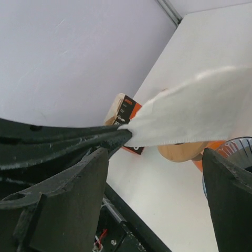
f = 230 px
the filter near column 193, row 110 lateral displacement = 3.2 centimeters right.
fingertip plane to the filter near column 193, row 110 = 5.0 centimeters.
